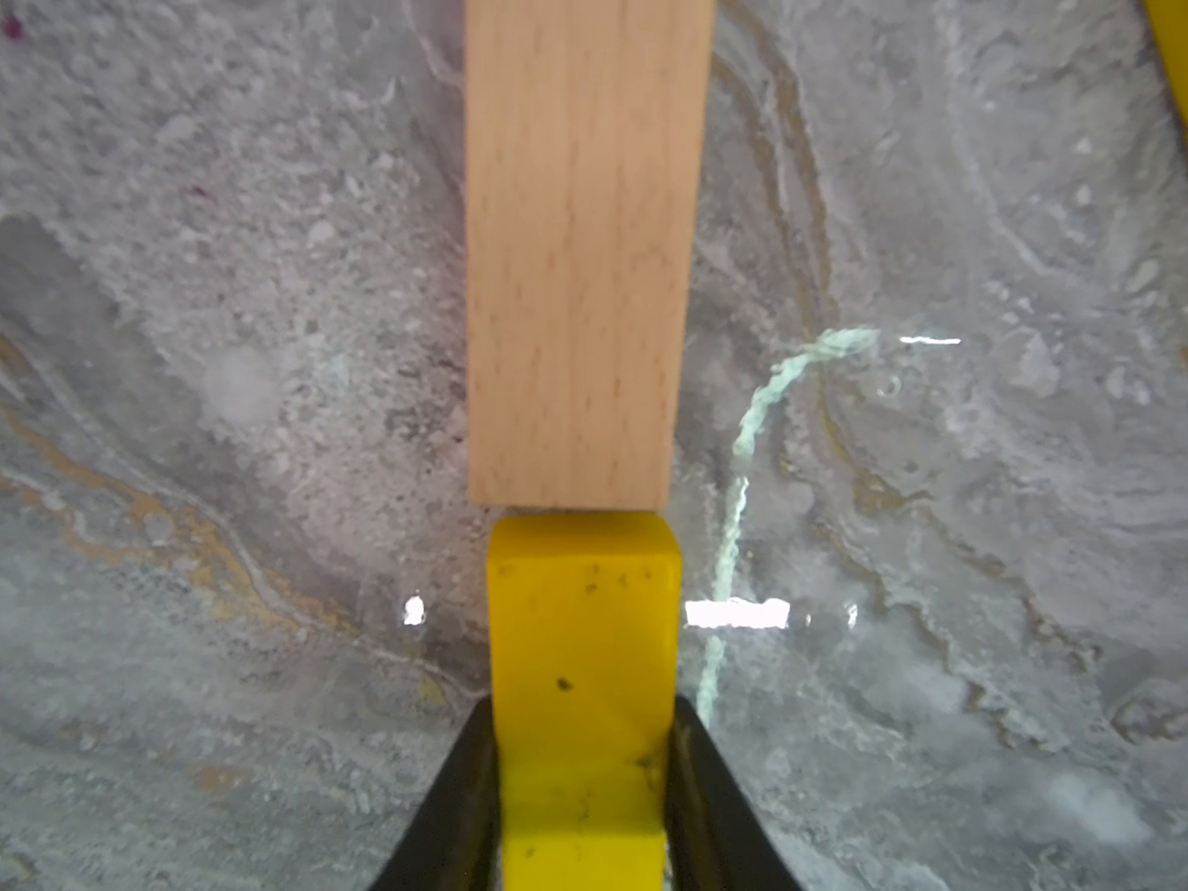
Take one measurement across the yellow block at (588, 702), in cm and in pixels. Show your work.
Actual span ≈ 2.8 cm
Endpoints: (493, 702), (673, 702)
Apparent span = 673 − 493 = 180 px
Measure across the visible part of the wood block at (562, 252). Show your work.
Actual span ≈ 2.9 cm
Endpoints: (468, 251), (691, 255)
Apparent span = √((691 − 468)² + (255 − 251)²) = 223 px
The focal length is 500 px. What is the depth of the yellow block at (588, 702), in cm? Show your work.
Depth = focal length × actual span ÷ apparent span = 500 × 2.8 ÷ 180 = 7.8 cm
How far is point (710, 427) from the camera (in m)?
0.086
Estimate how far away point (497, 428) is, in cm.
6.9
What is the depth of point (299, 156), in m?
0.072
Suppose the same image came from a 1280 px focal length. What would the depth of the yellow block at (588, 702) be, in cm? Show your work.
Depth = focal length × actual span ÷ apparent span = 1280 × 2.8 ÷ 180 = 19.9 cm
